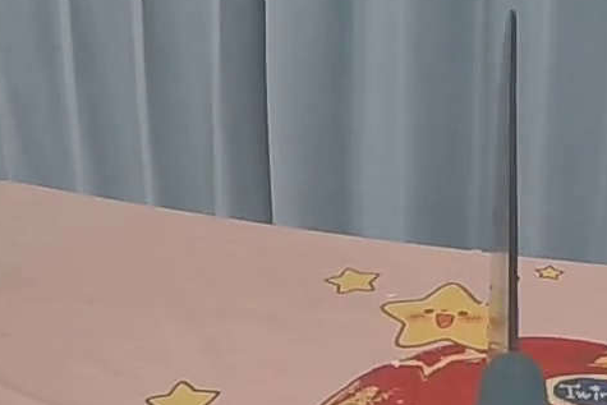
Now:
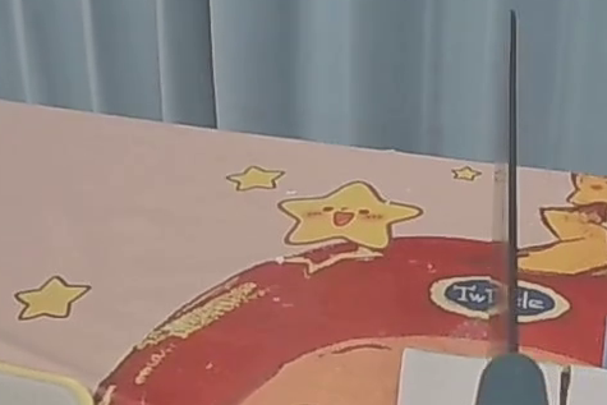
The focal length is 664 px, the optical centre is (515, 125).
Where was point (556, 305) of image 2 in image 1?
out of view
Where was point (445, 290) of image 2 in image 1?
[553, 389]
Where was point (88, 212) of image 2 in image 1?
[199, 316]
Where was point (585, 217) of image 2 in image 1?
out of view
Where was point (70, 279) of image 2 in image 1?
[198, 384]
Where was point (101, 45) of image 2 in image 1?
[156, 131]
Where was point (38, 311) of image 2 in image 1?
out of view
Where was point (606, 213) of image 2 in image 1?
out of view
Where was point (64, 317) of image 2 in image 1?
out of view
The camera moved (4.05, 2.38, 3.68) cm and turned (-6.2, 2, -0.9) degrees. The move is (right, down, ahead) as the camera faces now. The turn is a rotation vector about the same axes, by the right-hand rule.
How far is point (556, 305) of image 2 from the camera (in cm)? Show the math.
Same point in image 1: out of view, so can't triangulate
Depth ≈ 31.1 cm
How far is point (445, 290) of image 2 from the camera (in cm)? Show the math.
Same point in image 1: (553, 389)
Lens distortion: too large to triangulate
Depth ≈ 31.9 cm
